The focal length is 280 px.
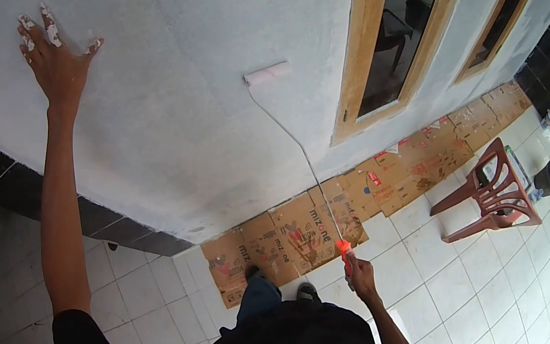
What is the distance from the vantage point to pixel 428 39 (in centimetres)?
81.2

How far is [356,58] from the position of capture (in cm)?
75.0

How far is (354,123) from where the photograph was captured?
114.7 centimetres

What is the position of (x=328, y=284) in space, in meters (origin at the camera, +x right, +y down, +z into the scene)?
(0.300, 0.618, 1.432)

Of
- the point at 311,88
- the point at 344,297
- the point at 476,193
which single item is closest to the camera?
the point at 311,88

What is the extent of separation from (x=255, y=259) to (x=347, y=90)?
3.589ft

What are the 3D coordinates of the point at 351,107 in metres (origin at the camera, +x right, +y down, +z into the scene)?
(0.288, -0.244, 1.000)

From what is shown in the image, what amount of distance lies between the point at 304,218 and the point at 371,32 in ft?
3.78

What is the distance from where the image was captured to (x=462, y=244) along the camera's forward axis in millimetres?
1464

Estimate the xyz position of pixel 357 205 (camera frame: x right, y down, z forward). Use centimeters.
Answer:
(49.7, 19.8, 160.8)

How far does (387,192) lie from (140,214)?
1380 millimetres

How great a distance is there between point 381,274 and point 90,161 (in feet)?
4.90

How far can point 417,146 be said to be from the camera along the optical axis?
5.675 ft

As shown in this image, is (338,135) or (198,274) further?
(198,274)

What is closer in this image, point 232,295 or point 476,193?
point 476,193

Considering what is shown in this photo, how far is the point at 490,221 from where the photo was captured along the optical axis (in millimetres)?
1120

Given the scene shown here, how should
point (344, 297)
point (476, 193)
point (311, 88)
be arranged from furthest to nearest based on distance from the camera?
1. point (344, 297)
2. point (476, 193)
3. point (311, 88)

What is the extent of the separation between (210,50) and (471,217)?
6.232 feet

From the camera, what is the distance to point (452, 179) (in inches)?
62.35

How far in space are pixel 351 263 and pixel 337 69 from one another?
0.53 meters

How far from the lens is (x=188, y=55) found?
0.49 m

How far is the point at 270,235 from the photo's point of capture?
1590mm
